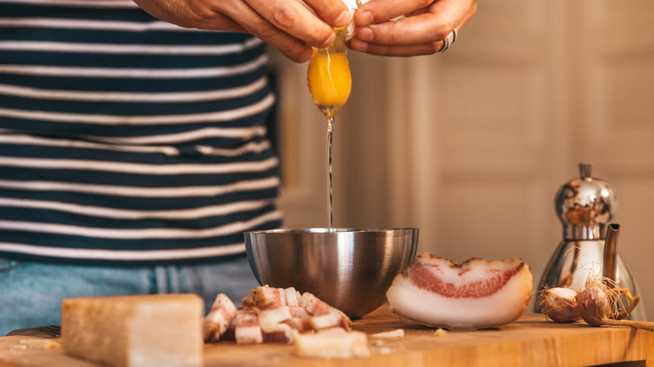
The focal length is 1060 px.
> What's the range from the camera to the stainless steel bowl (inches)? Number only.
37.5
> Estimate the actual length of the stainless steel bowl. Report lengths in inches. Number only.
5.7
> Give me the longest visible dimension of the silver pepper grinder. Report lengths in inches. Number only.
6.1
> distance from camera to the silver pepper grinder (inches)? Number only.
40.8
